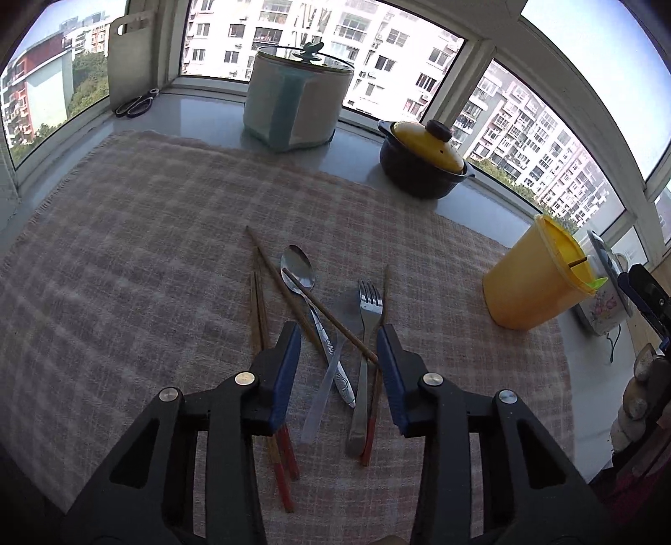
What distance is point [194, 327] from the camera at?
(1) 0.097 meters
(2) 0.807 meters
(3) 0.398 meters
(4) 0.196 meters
4
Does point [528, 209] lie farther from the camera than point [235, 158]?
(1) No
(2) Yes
2
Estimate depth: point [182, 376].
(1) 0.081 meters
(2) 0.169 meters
2
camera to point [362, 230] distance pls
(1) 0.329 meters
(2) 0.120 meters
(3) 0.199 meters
1
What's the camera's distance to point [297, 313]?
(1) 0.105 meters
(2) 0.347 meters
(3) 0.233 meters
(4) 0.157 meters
3
